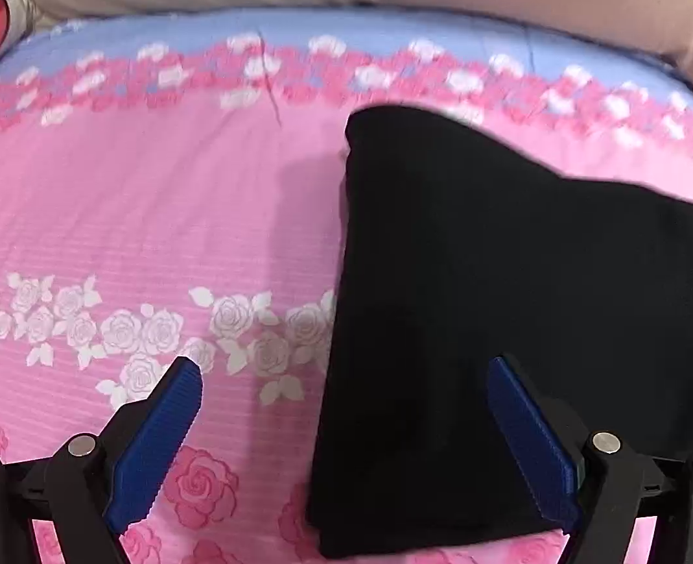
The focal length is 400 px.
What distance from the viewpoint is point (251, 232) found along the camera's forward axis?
235mm

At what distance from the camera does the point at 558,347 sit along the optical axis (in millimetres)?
156

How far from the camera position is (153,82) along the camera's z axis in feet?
1.044

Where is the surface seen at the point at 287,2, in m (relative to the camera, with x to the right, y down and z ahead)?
(-0.071, -0.330, 0.389)

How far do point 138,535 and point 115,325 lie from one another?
0.114m

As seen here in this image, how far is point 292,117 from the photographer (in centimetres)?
29.4

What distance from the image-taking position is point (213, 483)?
6.37 inches

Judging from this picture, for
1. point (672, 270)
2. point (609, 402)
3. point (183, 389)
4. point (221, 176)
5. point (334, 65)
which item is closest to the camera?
point (183, 389)

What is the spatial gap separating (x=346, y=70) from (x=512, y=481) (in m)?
0.347

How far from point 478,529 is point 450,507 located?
1.8 cm

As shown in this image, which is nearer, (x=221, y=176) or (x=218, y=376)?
(x=218, y=376)

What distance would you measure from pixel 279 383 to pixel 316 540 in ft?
0.257

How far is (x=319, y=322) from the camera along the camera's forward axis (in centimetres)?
20.9

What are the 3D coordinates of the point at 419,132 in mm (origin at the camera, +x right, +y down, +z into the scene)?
(39, -78, 198)

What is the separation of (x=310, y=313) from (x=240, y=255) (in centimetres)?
5.5

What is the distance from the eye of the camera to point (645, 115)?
34.6 cm

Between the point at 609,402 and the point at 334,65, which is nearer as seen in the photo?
the point at 609,402

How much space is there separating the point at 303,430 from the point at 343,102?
10.03 inches

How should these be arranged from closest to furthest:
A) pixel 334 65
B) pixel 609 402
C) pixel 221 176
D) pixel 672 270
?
1. pixel 609 402
2. pixel 672 270
3. pixel 221 176
4. pixel 334 65

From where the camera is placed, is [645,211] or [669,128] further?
[669,128]

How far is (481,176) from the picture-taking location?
0.617ft

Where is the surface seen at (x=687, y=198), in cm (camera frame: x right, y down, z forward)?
(34.3, -7.5, 28.6)

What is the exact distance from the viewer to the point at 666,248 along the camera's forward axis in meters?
0.177
